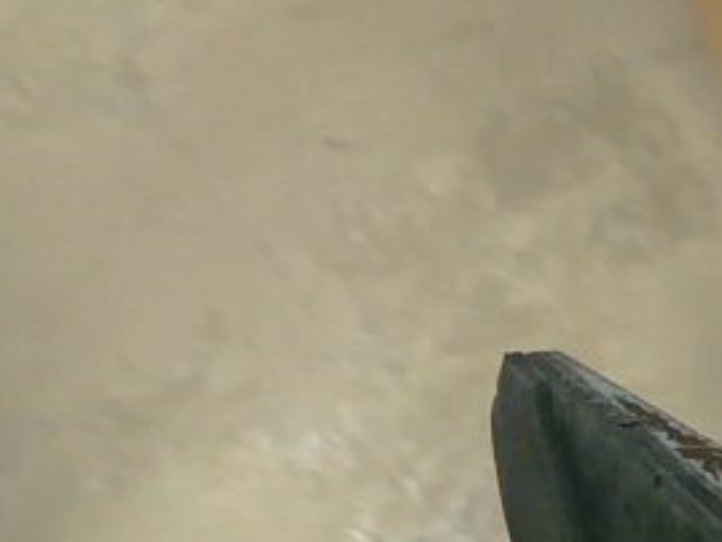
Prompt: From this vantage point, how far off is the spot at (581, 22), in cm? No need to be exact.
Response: 47 cm

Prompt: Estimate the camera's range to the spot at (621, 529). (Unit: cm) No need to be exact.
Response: 12 cm

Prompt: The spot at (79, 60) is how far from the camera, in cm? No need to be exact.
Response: 50 cm

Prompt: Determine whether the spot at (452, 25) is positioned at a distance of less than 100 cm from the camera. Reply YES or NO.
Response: YES

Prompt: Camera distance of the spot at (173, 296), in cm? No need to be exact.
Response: 46 cm

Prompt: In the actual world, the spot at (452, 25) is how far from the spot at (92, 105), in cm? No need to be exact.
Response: 16 cm

